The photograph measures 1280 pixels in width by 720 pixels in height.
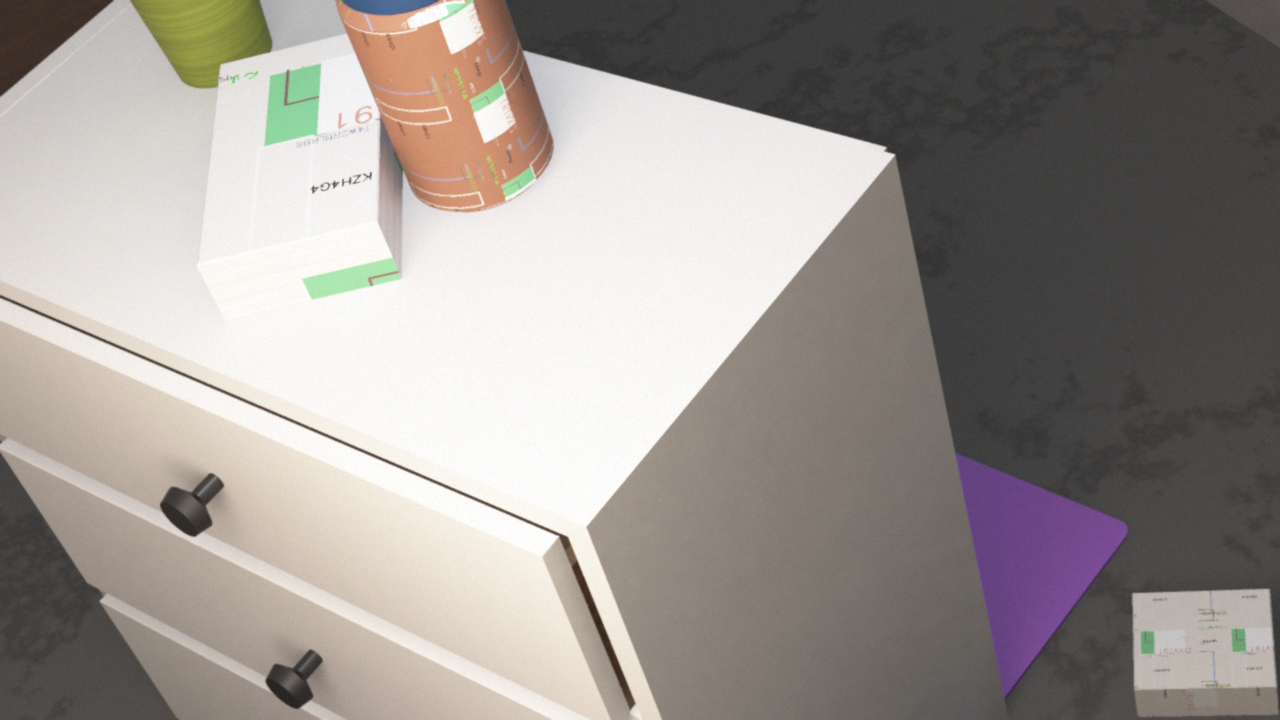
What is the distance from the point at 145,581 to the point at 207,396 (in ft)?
0.939

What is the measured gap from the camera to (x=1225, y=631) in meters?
1.269

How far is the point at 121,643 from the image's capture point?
4.971 ft

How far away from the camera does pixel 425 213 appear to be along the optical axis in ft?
3.411

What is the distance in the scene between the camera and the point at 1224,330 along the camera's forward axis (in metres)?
1.475

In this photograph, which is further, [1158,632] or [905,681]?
[1158,632]

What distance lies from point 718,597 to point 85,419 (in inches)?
14.30

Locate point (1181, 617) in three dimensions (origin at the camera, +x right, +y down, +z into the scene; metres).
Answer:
(0.325, 0.154, 1.283)

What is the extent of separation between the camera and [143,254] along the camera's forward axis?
1.070 meters

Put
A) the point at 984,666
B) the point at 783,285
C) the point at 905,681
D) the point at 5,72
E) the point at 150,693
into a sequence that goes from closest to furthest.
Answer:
the point at 783,285 < the point at 905,681 < the point at 984,666 < the point at 150,693 < the point at 5,72

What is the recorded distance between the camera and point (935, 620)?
3.839ft

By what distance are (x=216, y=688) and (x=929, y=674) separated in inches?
17.56

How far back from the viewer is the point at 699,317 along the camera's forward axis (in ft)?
3.091

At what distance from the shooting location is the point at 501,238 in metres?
1.013

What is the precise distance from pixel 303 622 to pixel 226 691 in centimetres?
20.7

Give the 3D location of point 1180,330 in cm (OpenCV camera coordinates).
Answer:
(37.5, -2.0, 148.5)

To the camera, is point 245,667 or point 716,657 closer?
point 716,657

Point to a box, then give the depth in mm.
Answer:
(298, 182), 1018 mm
